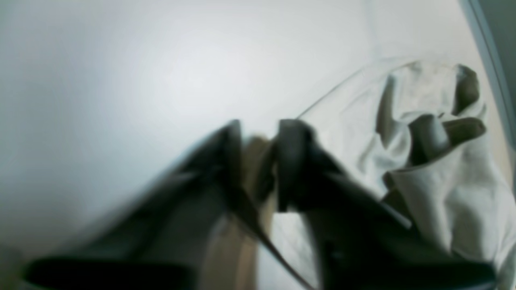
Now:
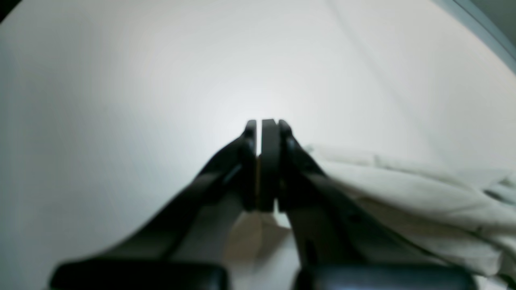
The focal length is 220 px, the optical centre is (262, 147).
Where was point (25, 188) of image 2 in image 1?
out of view
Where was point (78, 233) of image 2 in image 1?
out of view
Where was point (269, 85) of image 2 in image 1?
out of view
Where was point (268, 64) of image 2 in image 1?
out of view
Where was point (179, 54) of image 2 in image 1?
out of view
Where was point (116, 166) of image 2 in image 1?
out of view
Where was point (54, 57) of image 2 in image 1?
out of view
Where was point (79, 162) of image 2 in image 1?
out of view
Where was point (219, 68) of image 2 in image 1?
out of view
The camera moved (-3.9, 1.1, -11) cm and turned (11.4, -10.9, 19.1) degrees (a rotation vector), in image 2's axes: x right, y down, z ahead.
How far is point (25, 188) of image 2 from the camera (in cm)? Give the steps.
Match in image 1: out of view, so can't triangulate
Depth by eye ≈ 14.3 cm
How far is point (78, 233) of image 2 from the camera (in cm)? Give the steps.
Match in image 1: out of view, so can't triangulate
Depth by eye ≈ 14.2 cm
